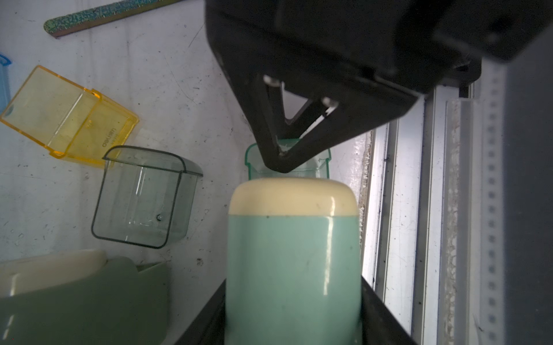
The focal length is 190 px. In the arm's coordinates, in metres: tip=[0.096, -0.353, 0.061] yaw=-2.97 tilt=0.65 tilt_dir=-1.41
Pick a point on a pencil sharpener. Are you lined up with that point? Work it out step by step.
Pencil sharpener: pixel (293, 239)
Going straight down, the gripper lands at: (286, 282)
Error right in the image ≈ 0.002 m
Error up in the image ≈ 0.024 m
Image right, in the arm's axes = (cos(yaw), sin(yaw)) = (cos(-2.97), sin(-2.97)) = (-0.985, -0.171)
Image up, in the arm's axes = (-sin(yaw), cos(yaw)) = (0.171, -0.985)
Move = error right × image right + error up × image up = 0.002 × (-0.985, -0.171) + 0.024 × (0.171, -0.985) = (0.002, -0.024) m
Goal = tip + move = (0.096, -0.353) + (0.002, -0.024) = (0.098, -0.377) m
Length of the move = √(0.002² + (-0.024)²) = 0.024 m
Lined up (within 0.02 m)? 0.024 ≥ 0.02, so no
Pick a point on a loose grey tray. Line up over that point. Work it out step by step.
Loose grey tray: pixel (143, 203)
Going straight down, the gripper lands at: (286, 282)
Error right in the image ≈ -0.107 m
Error up in the image ≈ 0.038 m
Image right, in the arm's axes = (cos(yaw), sin(yaw)) = (cos(-2.97), sin(-2.97)) = (-0.985, -0.171)
Image up, in the arm's axes = (-sin(yaw), cos(yaw)) = (0.171, -0.985)
Move = error right × image right + error up × image up = -0.107 × (-0.985, -0.171) + 0.038 × (0.171, -0.985) = (0.112, -0.019) m
Goal = tip + move = (0.096, -0.353) + (0.112, -0.019) = (0.208, -0.372) m
Length of the move = √(0.112² + (-0.019)²) = 0.114 m
Lined up before moving (within 0.02 m)? 0.114 ≥ 0.02, so no
